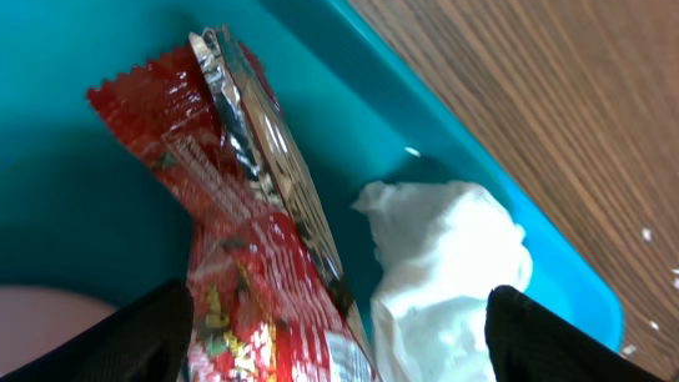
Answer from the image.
### So is the teal tray at (69,3) left of the fingers, or right of them?
left

### After a 2.4 cm push forward along its pointing axis, is the end effector still shy of the teal tray at (69,3)?
yes

